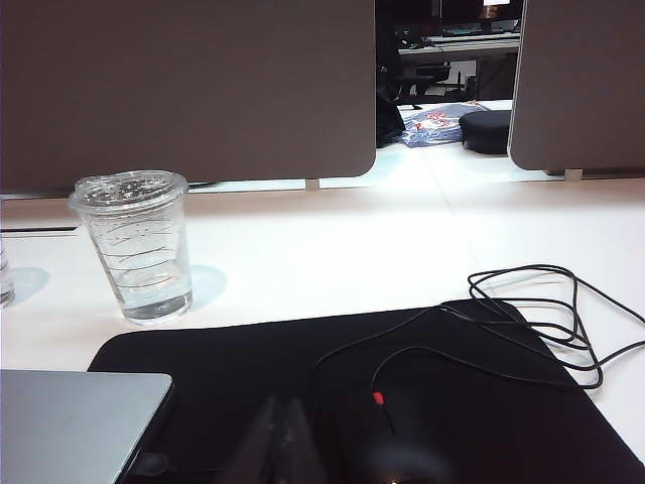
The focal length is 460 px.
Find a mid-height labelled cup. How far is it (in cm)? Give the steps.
Position in the image: (136, 247)
Endpoints: (127, 172), (134, 322)
Span in the image = sqrt((134 - 127)^2 + (322 - 172)^2) = 150 px
Physical span ≈ 13.6 cm
Depth = focal length * physical span / span in the image = 460 * 13.6 / 150 = 41.7 cm
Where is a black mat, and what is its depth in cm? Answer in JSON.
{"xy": [464, 404], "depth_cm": 31.0}
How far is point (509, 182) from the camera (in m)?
0.720
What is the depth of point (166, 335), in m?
0.399
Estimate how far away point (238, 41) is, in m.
0.611
